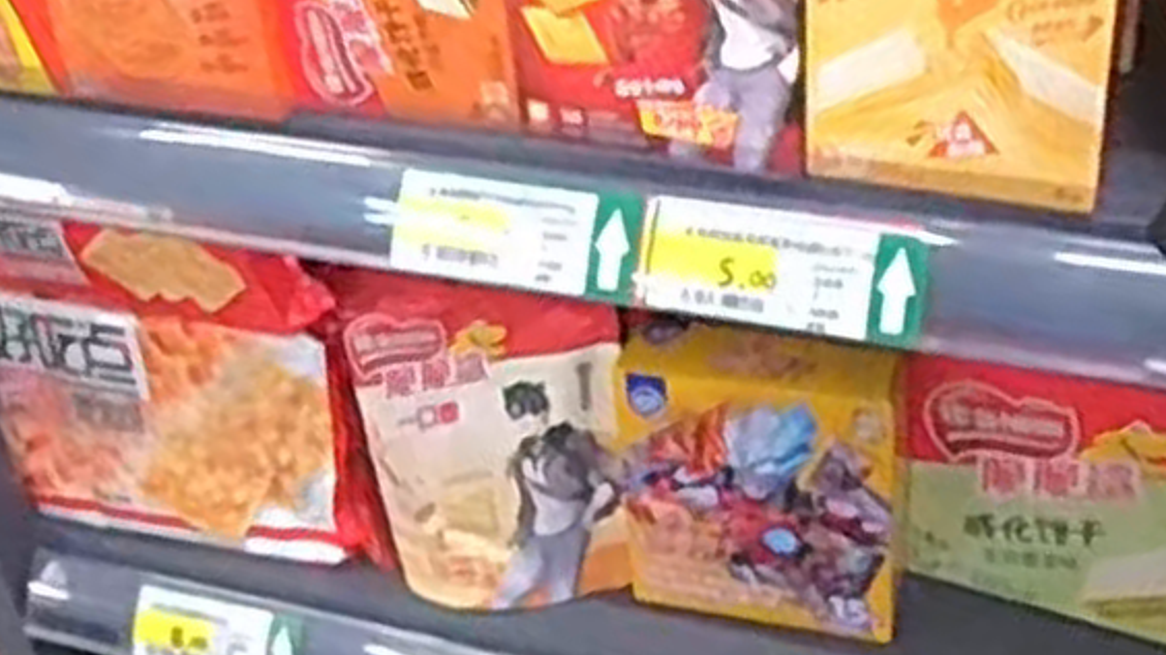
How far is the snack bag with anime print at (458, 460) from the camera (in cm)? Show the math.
Edges: (475, 287), (475, 610)
True span ~ 14.9 cm
Apparent span = 610 - 287 = 323 px
Focal length ~ 1540 px
Depth = focal length * true span / apparent span = 1540 * 14.9 / 323 = 71.0 cm
